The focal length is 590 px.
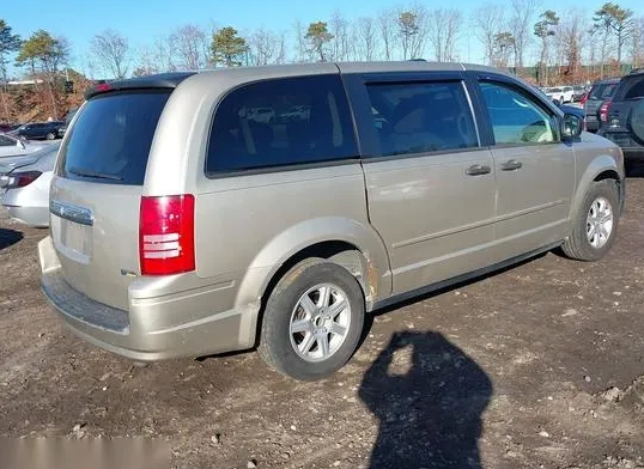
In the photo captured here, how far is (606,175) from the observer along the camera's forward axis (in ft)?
18.8

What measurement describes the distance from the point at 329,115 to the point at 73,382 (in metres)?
2.35

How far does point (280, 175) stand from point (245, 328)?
88 cm

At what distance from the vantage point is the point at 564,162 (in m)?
5.12

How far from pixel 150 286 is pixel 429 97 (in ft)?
7.97

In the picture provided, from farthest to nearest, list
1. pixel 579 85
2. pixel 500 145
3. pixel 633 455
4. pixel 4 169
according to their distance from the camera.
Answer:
pixel 579 85 > pixel 4 169 > pixel 500 145 > pixel 633 455

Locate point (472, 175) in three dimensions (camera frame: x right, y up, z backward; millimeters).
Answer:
(1085, 429, -4309)

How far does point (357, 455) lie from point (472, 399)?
824mm

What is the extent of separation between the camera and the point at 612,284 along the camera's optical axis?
514 cm

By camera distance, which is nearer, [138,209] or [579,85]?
[138,209]

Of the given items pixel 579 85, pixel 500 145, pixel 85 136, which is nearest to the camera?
pixel 85 136

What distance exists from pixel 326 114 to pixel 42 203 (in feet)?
17.1

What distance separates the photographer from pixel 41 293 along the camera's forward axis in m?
5.45

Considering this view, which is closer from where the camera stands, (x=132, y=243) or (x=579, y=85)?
(x=132, y=243)

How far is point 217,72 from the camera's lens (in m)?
3.33

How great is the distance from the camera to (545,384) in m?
3.50

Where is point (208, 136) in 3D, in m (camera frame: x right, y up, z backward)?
(-0.60, 0.52, -3.12)

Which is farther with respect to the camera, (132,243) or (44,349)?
(44,349)

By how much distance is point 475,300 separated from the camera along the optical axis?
192 inches

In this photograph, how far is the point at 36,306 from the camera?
514 cm

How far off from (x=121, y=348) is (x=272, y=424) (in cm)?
91

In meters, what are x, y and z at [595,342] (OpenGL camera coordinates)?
(1.83, -0.72, -4.03)

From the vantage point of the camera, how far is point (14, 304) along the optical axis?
5245mm
